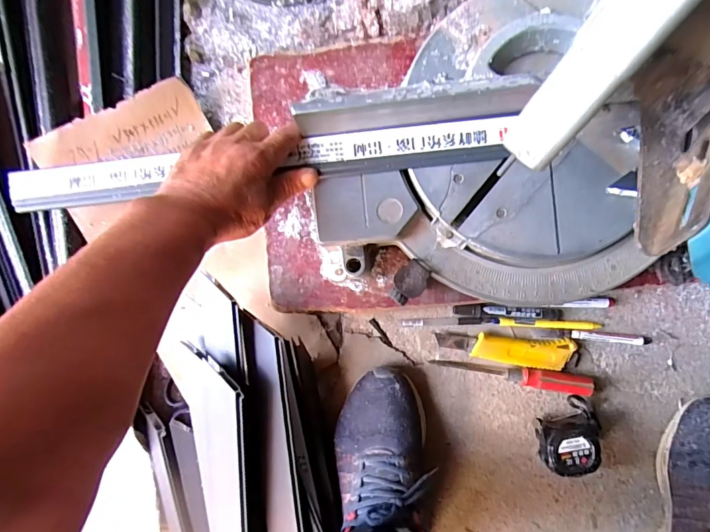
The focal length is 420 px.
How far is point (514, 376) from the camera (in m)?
0.510
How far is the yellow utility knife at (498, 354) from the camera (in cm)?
52.0
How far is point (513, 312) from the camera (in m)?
0.515
